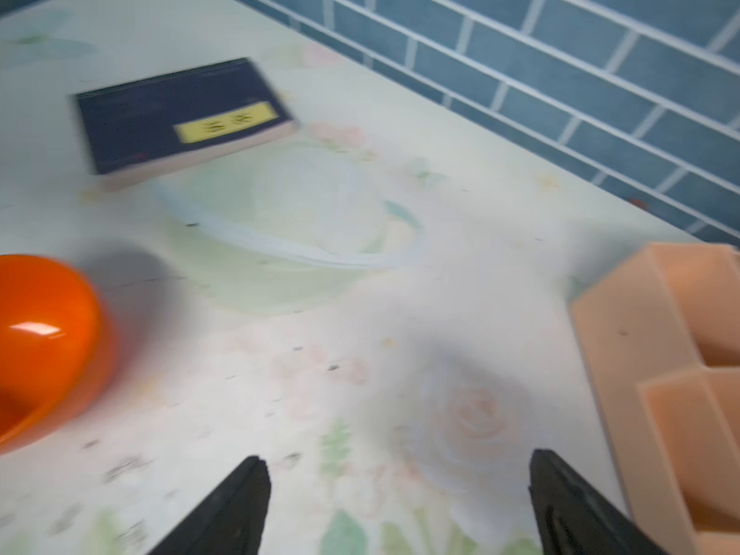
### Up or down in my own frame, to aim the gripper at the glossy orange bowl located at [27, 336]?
Down

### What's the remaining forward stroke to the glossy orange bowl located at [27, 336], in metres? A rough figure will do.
~0.11 metres

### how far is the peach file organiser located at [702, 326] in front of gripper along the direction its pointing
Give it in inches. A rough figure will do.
~5 inches

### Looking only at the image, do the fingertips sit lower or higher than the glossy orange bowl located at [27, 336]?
Lower

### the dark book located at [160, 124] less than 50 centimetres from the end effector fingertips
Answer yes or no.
Yes

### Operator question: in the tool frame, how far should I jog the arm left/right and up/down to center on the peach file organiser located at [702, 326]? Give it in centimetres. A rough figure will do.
23 centimetres right and 4 centimetres down

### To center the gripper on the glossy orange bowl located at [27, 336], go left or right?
Left

